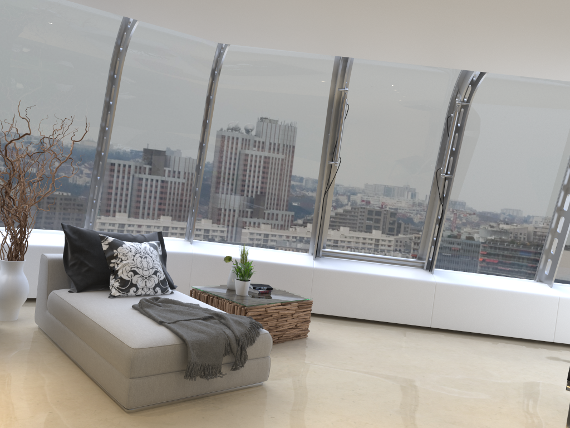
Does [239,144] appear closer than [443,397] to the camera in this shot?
No

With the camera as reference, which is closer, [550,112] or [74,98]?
[74,98]

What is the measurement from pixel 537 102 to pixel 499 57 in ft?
6.27

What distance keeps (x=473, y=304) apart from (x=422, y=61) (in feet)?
10.3

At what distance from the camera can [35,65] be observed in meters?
5.18

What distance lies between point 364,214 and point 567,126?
2.68m

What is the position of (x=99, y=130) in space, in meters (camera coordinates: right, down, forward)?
(-2.14, -0.97, 5.71)

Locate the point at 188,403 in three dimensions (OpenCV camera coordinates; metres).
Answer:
(-0.65, 1.28, 3.34)

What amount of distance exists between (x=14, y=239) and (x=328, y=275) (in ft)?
11.6

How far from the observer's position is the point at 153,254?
14.9 feet

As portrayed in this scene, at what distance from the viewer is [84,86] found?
5461 millimetres

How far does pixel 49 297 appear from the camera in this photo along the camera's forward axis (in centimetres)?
430

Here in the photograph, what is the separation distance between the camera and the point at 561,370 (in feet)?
16.9

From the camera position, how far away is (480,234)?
6.52 meters

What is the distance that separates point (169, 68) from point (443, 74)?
3205 millimetres

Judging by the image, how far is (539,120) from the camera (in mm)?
6020

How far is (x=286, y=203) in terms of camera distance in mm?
6533

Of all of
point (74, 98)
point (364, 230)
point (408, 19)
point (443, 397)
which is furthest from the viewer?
point (364, 230)

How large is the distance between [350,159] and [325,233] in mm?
1036

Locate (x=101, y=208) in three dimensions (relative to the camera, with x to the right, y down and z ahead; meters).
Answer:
(-2.26, -0.07, 6.06)

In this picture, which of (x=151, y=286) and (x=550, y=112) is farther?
(x=550, y=112)

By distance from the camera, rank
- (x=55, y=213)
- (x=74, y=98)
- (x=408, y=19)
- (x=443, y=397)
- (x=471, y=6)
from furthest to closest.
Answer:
(x=55, y=213), (x=74, y=98), (x=443, y=397), (x=408, y=19), (x=471, y=6)

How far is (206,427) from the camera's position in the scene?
3.03 metres
